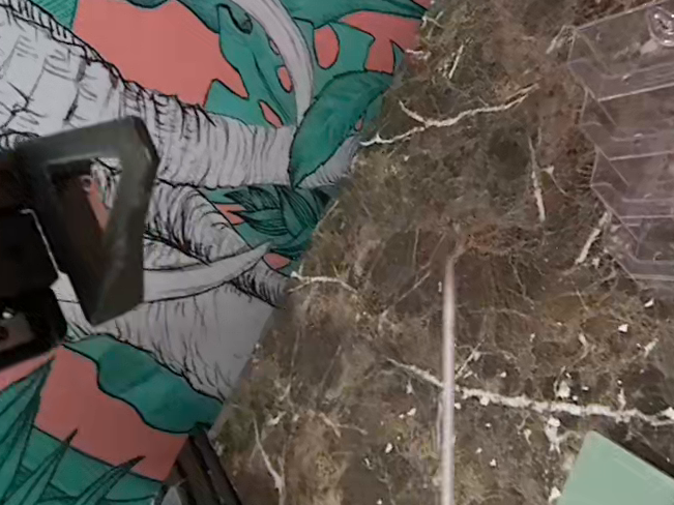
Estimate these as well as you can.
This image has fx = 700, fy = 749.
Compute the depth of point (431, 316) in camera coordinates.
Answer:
~55.2 centimetres.
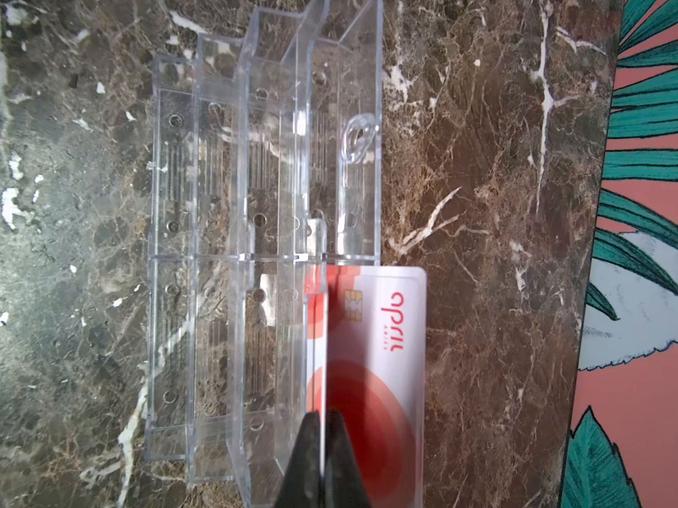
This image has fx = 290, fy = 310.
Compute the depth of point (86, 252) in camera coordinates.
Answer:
~15.6 centimetres.
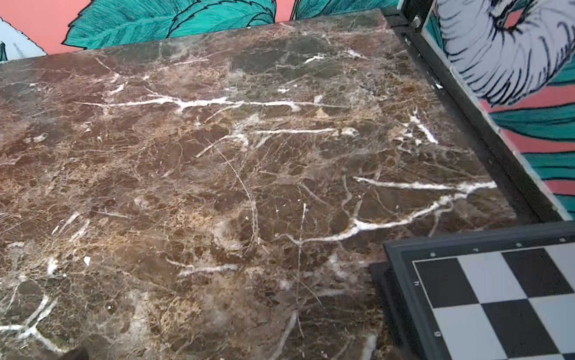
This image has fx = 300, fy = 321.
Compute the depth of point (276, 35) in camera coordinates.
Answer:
~42.4 centimetres.
